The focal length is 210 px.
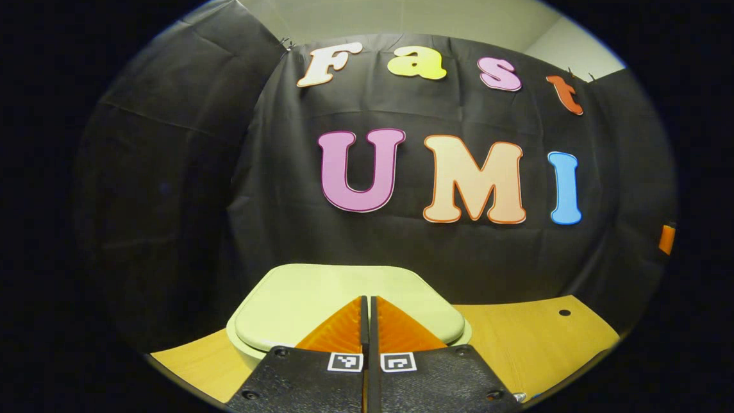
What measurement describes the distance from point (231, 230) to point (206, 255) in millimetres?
170

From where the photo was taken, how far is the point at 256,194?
0.72 metres

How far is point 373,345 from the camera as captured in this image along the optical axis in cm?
7.9

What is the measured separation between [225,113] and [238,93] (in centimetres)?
11.6

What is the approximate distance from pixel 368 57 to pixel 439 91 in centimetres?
34.3

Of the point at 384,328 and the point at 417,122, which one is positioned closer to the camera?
the point at 384,328

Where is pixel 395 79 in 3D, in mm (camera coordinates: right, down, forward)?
(100, -527, 608)

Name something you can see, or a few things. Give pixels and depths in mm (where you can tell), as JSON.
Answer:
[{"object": "black cloth wall", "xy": [219, 197], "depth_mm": 630}, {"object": "tabletop", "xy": [527, 345]}, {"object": "garbage bin", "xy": [304, 302]}]

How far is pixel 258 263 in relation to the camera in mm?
720

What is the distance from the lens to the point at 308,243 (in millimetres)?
723

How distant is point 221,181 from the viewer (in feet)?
2.05

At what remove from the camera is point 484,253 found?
1.813 ft

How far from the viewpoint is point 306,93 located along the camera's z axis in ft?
2.26

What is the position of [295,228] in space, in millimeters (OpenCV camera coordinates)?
(-271, 94, 734)

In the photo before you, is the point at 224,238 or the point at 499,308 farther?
the point at 224,238

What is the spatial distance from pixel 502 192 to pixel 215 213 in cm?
99.8

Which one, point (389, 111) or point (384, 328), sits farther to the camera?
point (389, 111)

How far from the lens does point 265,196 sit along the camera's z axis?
732 mm
